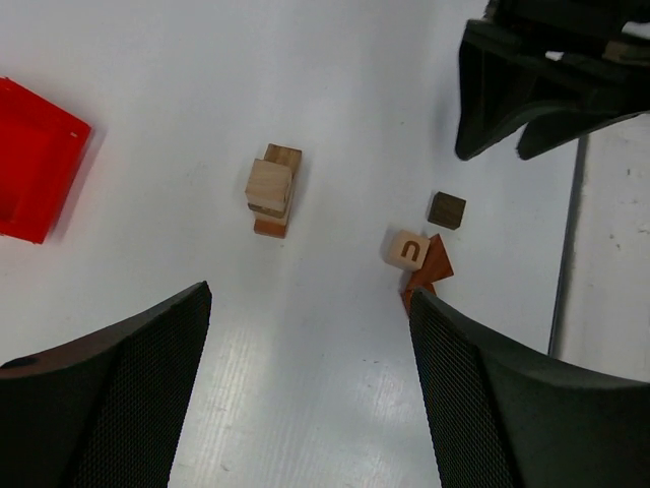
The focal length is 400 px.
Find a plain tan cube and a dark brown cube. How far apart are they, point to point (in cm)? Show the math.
Plain tan cube: at (409, 248), depth ≈ 37.0 cm
Dark brown cube: at (448, 207), depth ≈ 39.6 cm
Gap in the image plane ≈ 6.0 cm
Depth gap = 39.6 - 37.0 = 2.6 cm
Straight-line distance = √(gap in the image plane² + depth gap²) = √(6.0² + 2.6²) = 6.5 cm
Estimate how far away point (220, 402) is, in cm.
35.9
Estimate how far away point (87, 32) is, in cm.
42.1
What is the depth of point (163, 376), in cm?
10.8
